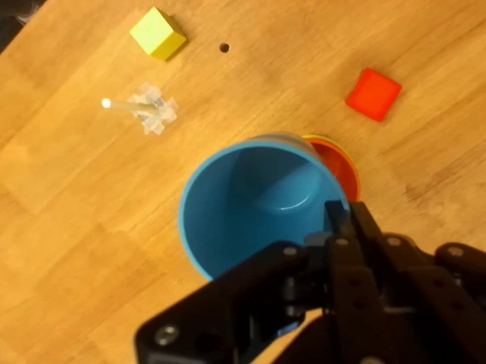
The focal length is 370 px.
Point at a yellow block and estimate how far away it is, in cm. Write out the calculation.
Location: (157, 34)
Edge pixels: (143, 50), (173, 21)
Span in the image = √((173 - 143)² + (50 - 21)²) = 42 px
Actual span ≈ 3.9 cm
Depth = focal length · actual span / span in the image = 370 · 3.9 / 42 = 34.4 cm
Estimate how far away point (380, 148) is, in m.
0.372
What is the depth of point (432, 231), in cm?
38.8
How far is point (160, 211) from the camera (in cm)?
42.1
